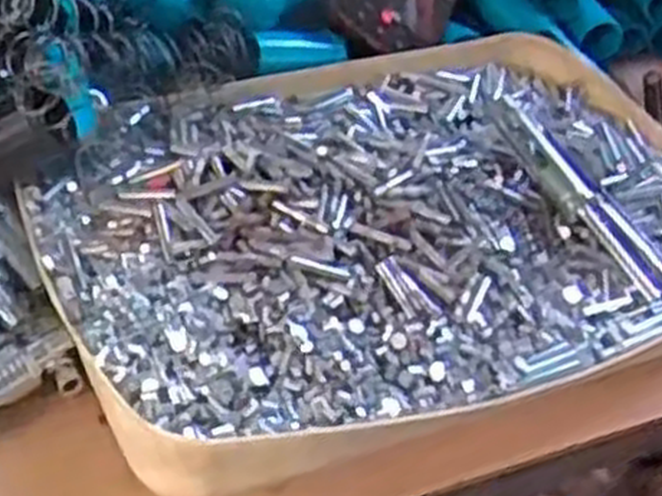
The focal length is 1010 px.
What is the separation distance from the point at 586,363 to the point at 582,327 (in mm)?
20

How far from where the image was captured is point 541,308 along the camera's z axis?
1.525 feet

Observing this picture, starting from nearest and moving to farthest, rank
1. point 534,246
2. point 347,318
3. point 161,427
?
point 161,427
point 347,318
point 534,246

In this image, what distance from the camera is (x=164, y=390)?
38.4cm

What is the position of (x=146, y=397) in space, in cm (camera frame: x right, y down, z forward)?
(-7.0, 5.6, 38.3)

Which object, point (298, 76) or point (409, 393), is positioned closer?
point (409, 393)

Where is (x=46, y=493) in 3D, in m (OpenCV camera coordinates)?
(-0.113, 0.097, 0.402)

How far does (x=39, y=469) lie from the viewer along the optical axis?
410 millimetres

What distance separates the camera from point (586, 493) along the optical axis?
837 millimetres

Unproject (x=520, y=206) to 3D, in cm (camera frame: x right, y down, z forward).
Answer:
(9.3, -2.1, 50.2)

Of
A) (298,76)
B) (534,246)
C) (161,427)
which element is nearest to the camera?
(161,427)

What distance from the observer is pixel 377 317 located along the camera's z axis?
436 millimetres

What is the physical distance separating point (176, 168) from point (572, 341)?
0.193m

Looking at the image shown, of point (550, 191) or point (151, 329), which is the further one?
point (550, 191)

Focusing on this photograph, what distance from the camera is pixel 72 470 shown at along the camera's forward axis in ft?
1.347

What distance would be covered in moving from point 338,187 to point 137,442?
0.155 meters

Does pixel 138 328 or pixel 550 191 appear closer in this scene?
pixel 138 328

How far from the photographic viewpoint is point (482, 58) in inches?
23.80

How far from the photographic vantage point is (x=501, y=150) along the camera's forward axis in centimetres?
53.8

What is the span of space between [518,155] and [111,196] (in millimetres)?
211

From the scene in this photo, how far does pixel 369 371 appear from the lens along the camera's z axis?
415 mm

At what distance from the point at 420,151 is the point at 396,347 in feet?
0.396

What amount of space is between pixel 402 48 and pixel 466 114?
0.059 metres
